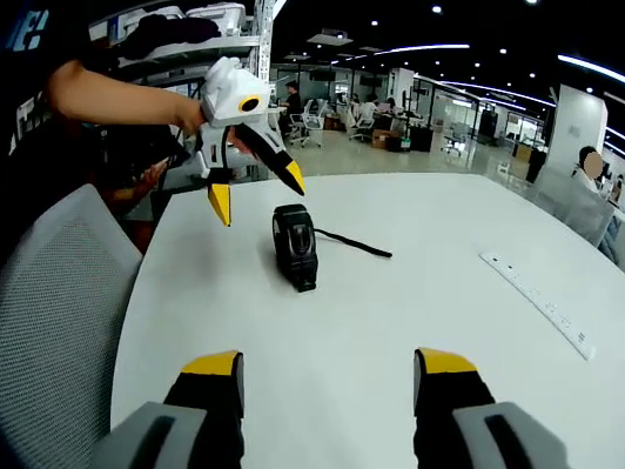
depth to the surface at <419, 200>: 2 ft
Euclidean the surface at <382, 64>–the surface at <331, 59>: 4 ft
the surface at <382, 64> to the surface at <371, 156> depth separation: 3 ft
the surface at <356, 154> range from camera: 13 ft
Euclidean distance the surface at <434, 242> to the surface at <518, 95>: 22 ft
camera-nearest of the surface at <331, 59> and the surface at <434, 242>: the surface at <434, 242>
the surface at <371, 156>–the surface at <419, 200> distance: 12 ft
the surface at <518, 95> camera distance: 12 ft
